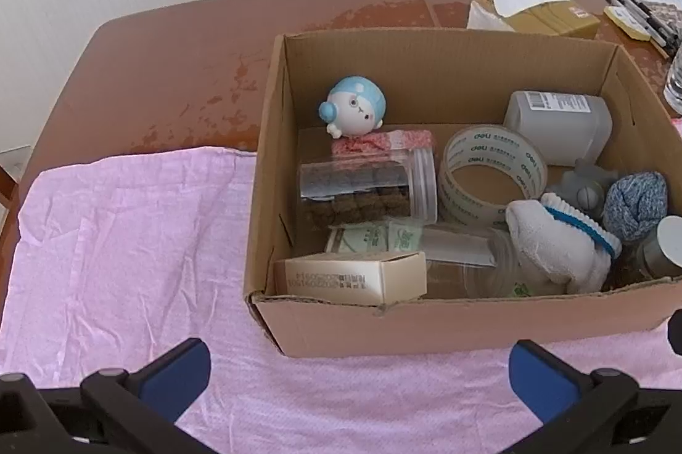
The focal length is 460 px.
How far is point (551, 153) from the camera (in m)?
0.363
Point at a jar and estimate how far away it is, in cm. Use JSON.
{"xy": [369, 191], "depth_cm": 30.3}
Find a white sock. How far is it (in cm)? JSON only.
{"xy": [560, 246], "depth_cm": 26.1}
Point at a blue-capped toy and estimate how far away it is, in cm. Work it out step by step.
Pixel: (356, 109)
Edge pixels: (324, 124), (381, 91)
Size in the image = sqrt((381 - 324)**2 + (124 - 91)**2) = 66 px
Actual size ~ 5.1 cm
Distance from the camera = focal length * actual size / size in the image = 460 * 5.1 / 66 = 35.5 cm
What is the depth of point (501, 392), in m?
0.288
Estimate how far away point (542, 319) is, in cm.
23.9
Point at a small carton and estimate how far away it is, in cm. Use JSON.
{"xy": [353, 280], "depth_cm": 22.6}
